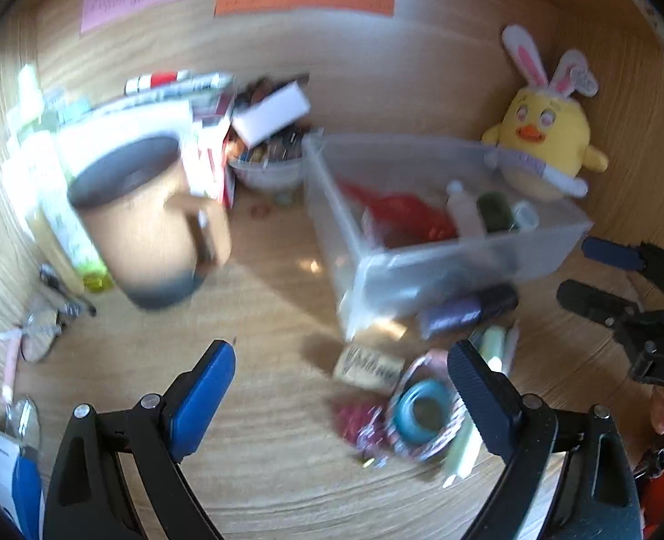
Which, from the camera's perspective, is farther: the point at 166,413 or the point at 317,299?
the point at 317,299

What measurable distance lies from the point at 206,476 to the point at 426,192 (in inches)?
13.61

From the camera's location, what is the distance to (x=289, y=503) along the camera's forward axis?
11.4 centimetres

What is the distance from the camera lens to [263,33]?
0.223 metres

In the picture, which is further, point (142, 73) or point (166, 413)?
point (142, 73)

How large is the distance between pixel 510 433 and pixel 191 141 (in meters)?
0.259

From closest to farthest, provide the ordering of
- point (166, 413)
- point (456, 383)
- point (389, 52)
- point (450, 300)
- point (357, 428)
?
point (166, 413)
point (456, 383)
point (357, 428)
point (450, 300)
point (389, 52)

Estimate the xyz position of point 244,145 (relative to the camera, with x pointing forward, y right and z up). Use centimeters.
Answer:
(25.2, -8.9, 12.5)

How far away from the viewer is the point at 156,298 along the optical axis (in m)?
0.180

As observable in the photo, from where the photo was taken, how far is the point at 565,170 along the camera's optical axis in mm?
259

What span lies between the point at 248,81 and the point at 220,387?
320 mm

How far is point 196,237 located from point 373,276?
0.127 m

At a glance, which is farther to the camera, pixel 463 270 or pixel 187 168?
pixel 187 168

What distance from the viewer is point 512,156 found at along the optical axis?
0.904 ft

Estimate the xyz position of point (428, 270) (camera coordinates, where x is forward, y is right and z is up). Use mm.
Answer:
(157, 56, 0)

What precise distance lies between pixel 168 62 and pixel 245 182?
7.29 inches

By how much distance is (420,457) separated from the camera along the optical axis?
4.75 inches

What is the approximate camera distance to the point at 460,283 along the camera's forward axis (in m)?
0.187

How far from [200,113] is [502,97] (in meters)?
0.443

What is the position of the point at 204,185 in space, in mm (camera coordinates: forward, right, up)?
(232, -119, 77)

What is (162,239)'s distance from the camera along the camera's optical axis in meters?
0.154

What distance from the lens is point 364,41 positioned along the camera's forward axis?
25.3cm

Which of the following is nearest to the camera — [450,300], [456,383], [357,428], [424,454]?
[456,383]
